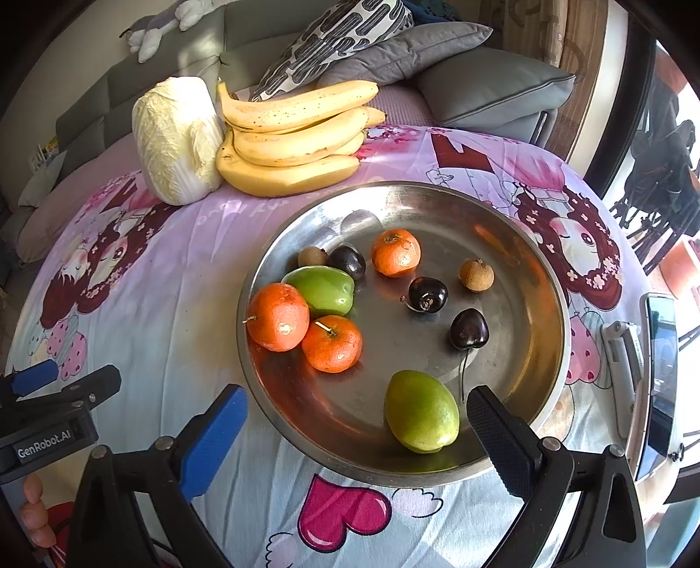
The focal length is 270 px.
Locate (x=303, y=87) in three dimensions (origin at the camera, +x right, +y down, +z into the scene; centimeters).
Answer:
(-11.9, -51.4, 46.1)

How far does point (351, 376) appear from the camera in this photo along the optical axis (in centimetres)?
17.3

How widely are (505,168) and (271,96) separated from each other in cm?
52.0

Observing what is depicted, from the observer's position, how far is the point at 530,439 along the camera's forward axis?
0.063 metres

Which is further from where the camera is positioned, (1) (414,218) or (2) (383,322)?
(1) (414,218)

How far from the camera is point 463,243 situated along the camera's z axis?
0.222 m

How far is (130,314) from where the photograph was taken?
204 millimetres

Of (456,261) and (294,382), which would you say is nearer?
(294,382)

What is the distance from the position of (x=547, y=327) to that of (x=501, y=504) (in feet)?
0.419

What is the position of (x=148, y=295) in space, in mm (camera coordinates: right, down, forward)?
(-210, -13, 215)

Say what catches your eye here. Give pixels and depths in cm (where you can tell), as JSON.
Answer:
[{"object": "brown longan", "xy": [476, 275], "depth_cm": 18.3}, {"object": "cabbage", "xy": [174, 140], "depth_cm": 18.9}, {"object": "green fruit", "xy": [321, 288], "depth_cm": 17.3}, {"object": "phone", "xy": [660, 372]}, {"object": "kiwi", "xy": [312, 257], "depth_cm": 19.9}, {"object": "round metal tray", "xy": [502, 244], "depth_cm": 20.1}]

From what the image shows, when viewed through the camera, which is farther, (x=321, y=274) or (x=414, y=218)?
(x=414, y=218)

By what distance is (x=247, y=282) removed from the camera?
0.177m

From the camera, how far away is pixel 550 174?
0.940ft

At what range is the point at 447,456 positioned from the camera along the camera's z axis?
12.8 centimetres

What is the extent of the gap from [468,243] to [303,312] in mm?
159

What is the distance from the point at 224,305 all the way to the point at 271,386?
0.096m

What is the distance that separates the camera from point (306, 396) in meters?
0.164
